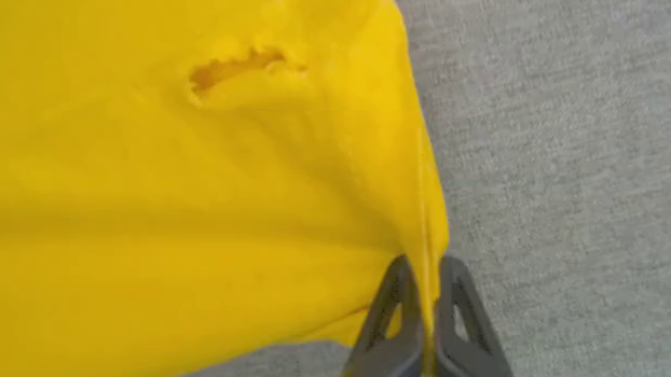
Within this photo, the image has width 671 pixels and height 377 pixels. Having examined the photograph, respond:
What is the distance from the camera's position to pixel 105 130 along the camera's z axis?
0.144m

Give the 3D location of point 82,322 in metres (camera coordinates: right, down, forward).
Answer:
(-0.067, 0.036, 0.148)

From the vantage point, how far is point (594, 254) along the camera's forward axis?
114 millimetres

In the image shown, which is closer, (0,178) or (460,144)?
(460,144)

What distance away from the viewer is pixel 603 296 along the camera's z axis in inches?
4.51

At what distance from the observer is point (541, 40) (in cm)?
12.0

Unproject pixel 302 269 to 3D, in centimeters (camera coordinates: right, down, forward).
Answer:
(-0.8, 2.0, 13.2)

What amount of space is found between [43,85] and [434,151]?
0.351 ft

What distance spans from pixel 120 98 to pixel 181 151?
0.84 inches

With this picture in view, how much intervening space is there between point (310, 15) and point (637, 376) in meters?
0.115

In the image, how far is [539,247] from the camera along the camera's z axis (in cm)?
11.8

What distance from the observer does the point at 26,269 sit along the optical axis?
0.155 meters

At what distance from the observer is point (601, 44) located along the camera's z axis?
117mm

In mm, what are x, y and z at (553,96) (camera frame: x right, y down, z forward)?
(50, -21, 118)

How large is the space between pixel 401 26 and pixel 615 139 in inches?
2.19

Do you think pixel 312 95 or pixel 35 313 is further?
pixel 35 313

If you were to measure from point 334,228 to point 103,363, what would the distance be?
0.243ft

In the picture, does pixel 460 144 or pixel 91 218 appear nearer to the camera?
pixel 460 144

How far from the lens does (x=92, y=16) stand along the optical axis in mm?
151

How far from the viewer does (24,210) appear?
5.87 inches

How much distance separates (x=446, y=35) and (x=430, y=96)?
0.049ft
